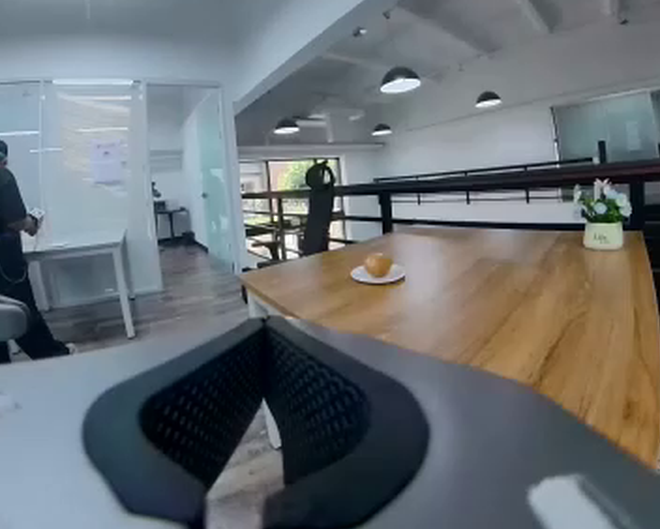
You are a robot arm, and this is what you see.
Say how far the spot at (165,280) is from the spot at (184,325). (in m) No need to be exact.
about 1.4 meters
depth of the spot at (184,325)
(in m) No need to be exact.
about 2.1 meters
Estimate the distance from the camera to the spot at (424,57). (in m) No need to be exact.
about 4.7 meters
